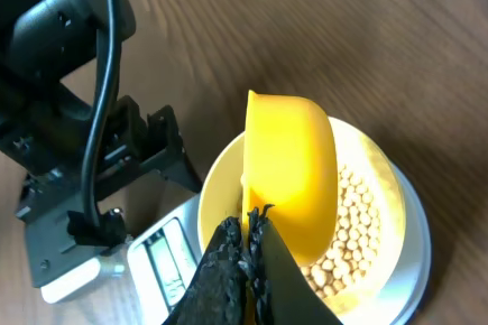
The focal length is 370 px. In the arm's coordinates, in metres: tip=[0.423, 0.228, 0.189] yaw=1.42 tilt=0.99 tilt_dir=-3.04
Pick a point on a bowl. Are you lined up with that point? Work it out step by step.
Bowl: pixel (360, 155)
Where the gripper would land, going straight down: (321, 294)
Error right in the image ~ 0.036 m
Error up in the image ~ 0.072 m
Image right, in the arm's axes = (cos(yaw), sin(yaw)) = (cos(1.42), sin(1.42)) = (0.150, 0.989)
Image up, in the arm's axes = (-sin(yaw), cos(yaw)) = (-0.989, 0.150)
Move = error right * image right + error up * image up = 0.036 * (0.150, 0.989) + 0.072 * (-0.989, 0.150) = (-0.066, 0.046) m
Target = tip + move = (0.423, 0.228) + (-0.066, 0.046) = (0.357, 0.274) m
Distance to move = sqrt((-0.066)**2 + 0.046**2) = 0.080 m
Lined up (within 0.02 m)? 0.080 >= 0.02, so no
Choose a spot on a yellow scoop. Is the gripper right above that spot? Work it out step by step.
Yellow scoop: pixel (289, 150)
Where the gripper would land, going straight down: (321, 294)
Error right in the image ~ 0.015 m, ignoring height (the point only appears left of the landing spot because of the viewpoint)
Error up in the image ~ 0.032 m
Image right, in the arm's axes = (cos(yaw), sin(yaw)) = (cos(1.42), sin(1.42)) = (0.150, 0.989)
Image up, in the arm's axes = (-sin(yaw), cos(yaw)) = (-0.989, 0.150)
Move = error right * image right + error up * image up = 0.015 * (0.150, 0.989) + 0.032 * (-0.989, 0.150) = (-0.029, 0.020) m
Target = tip + move = (0.423, 0.228) + (-0.029, 0.020) = (0.394, 0.248) m
Distance to move = sqrt((-0.029)**2 + 0.020**2) = 0.035 m
Lined up (within 0.02 m)? 0.035 >= 0.02, so no
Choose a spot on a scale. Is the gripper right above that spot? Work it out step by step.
Scale: pixel (163, 252)
Where the gripper would land, going straight down: (321, 294)
Error right in the image ~ -0.130 m
Error up in the image ~ 0.035 m
Image right, in the arm's axes = (cos(yaw), sin(yaw)) = (cos(1.42), sin(1.42)) = (0.150, 0.989)
Image up, in the arm's axes = (-sin(yaw), cos(yaw)) = (-0.989, 0.150)
Move = error right * image right + error up * image up = -0.130 * (0.150, 0.989) + 0.035 * (-0.989, 0.150) = (-0.054, -0.123) m
Target = tip + move = (0.423, 0.228) + (-0.054, -0.123) = (0.369, 0.105) m
Distance to move = sqrt((-0.054)**2 + (-0.123)**2) = 0.134 m
Lined up (within 0.02 m)? 0.134 >= 0.02, so no
